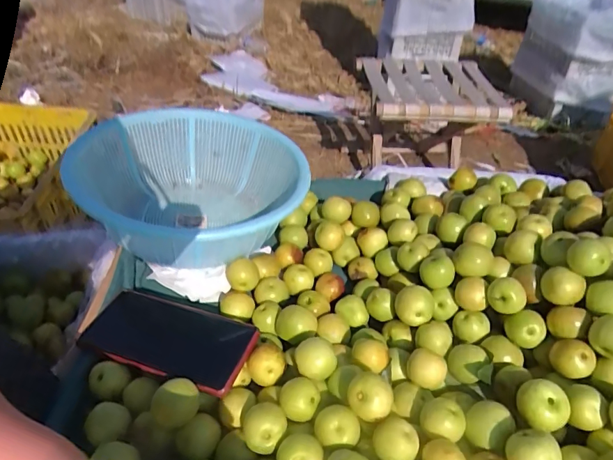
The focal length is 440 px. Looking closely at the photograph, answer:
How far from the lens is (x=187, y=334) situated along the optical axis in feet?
1.694

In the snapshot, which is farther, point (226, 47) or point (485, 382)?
point (226, 47)

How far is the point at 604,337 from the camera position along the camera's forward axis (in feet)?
1.229

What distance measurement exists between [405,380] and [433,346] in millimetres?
43

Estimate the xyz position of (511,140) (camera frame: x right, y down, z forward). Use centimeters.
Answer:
(71.3, -31.1, 153.4)

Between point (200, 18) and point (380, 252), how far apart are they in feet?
6.678

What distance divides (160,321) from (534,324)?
40.2 cm

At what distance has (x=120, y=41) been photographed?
7.354 feet

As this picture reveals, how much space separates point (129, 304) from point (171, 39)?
220.8cm

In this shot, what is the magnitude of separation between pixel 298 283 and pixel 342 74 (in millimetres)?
1713

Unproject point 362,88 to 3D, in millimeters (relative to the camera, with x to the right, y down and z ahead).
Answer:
(243, -613, 1910)

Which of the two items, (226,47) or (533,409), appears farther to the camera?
(226,47)

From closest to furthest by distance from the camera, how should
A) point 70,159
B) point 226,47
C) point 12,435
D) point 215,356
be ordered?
point 12,435, point 70,159, point 215,356, point 226,47

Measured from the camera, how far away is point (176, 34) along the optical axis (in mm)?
2338

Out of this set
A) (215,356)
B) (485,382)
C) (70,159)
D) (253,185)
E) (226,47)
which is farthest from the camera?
(226,47)

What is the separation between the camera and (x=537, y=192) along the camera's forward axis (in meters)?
0.597

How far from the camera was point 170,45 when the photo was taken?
7.538ft

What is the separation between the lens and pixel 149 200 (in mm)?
585

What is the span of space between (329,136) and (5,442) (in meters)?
1.319

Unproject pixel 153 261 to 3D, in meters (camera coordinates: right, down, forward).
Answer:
(-0.168, 0.034, 0.486)

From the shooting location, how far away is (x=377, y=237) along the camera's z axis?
0.537m

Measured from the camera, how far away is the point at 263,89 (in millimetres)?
1800

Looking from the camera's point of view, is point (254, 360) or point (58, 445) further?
point (254, 360)
